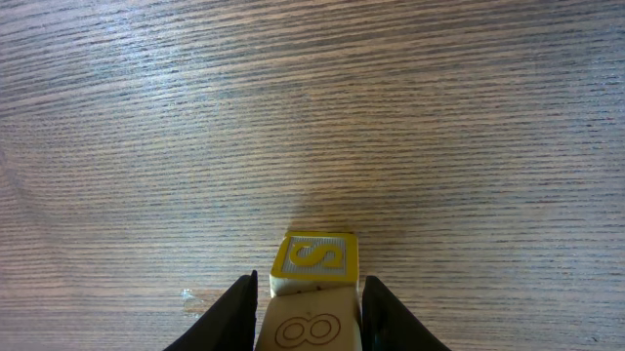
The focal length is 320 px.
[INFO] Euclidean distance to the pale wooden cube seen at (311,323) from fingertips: 0.9 cm
